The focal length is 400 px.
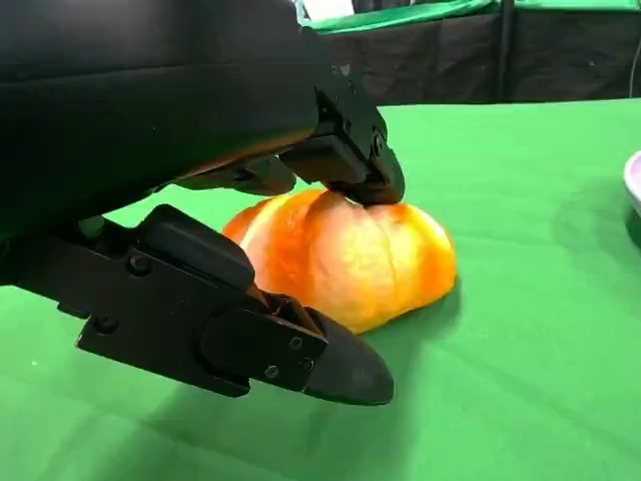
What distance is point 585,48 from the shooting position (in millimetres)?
738

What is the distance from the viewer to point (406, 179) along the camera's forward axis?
307 millimetres

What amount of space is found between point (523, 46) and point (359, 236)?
0.820 metres

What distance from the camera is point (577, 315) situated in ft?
0.514

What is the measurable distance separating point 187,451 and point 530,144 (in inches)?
13.34

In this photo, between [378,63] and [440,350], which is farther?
[378,63]

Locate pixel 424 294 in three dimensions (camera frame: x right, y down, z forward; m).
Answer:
(0.040, 0.021, 0.160)

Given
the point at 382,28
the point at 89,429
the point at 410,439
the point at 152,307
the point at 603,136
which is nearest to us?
the point at 152,307

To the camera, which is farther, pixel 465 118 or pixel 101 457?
pixel 465 118

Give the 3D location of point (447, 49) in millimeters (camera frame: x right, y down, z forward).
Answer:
(251, -400, 810)

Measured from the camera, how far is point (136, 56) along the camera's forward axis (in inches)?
2.37

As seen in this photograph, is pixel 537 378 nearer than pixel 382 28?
Yes

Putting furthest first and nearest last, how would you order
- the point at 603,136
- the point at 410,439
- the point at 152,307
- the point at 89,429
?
the point at 603,136, the point at 89,429, the point at 410,439, the point at 152,307

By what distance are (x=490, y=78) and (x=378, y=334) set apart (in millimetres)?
810

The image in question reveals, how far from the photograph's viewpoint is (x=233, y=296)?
86mm

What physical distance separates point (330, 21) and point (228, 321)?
1098mm

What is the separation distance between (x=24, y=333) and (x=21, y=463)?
0.088 m

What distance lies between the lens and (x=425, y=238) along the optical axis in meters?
0.159

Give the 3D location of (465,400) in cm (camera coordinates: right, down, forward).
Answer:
(4.7, 5.4, 13.2)

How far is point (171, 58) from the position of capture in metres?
0.064

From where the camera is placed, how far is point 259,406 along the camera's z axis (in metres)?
0.143

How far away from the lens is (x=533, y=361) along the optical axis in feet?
0.463

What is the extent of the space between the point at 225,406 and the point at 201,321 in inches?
3.04
